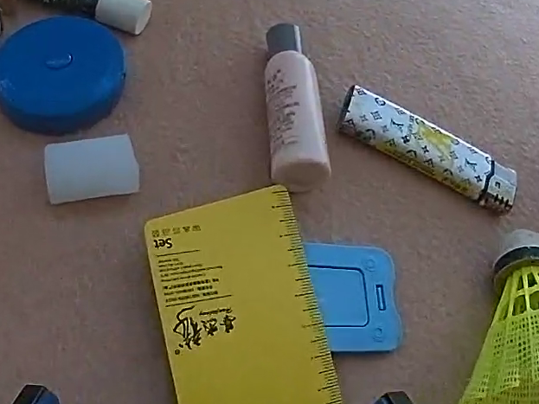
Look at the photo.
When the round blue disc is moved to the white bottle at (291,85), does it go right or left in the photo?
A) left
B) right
B)
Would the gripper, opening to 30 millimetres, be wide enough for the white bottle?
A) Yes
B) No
A)
